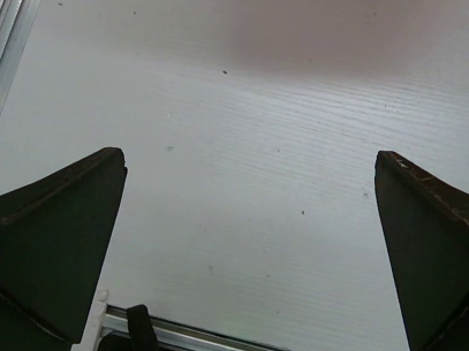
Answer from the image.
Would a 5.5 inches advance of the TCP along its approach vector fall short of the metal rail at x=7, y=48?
yes
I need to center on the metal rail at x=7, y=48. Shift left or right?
left
